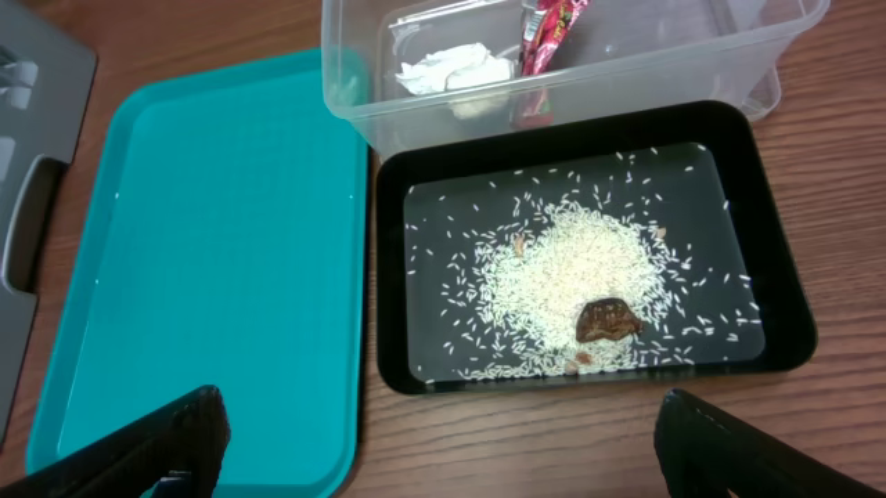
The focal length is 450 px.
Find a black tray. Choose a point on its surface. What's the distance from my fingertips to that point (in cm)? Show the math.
Where the fingertips would meet: at (438, 412), depth ≈ 9.5 cm
Black tray: at (694, 136), depth ≈ 33.9 cm
Ahead = object depth − fingertip depth = 33.9 − 9.5 = 24.4 cm
Right of the fingertips ≈ 19.4 cm
Down from the fingertips ≈ -11.9 cm
Straight-line distance = √(ahead² + right² + down²) = √(24.4² + 19.4² + (-11.9)²) = 33.4 cm
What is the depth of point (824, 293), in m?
0.29
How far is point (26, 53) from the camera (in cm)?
47.9
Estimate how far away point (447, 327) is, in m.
0.34
